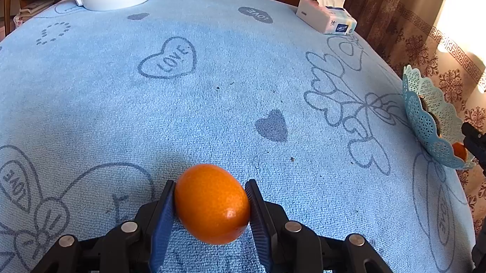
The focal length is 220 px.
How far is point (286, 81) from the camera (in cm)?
22.9
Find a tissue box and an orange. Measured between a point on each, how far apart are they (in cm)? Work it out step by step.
Tissue box: pixel (329, 20), depth ≈ 34.9 cm
Orange: pixel (212, 202), depth ≈ 9.5 cm
Offset in the image plane ≈ 34.7 cm
Depth offset = 34.9 - 9.5 = 25.4 cm
Distance = √(offset in the image plane² + depth offset²) = √(34.7² + 25.4²) = 43.0 cm
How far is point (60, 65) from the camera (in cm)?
18.6
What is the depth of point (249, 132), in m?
0.173
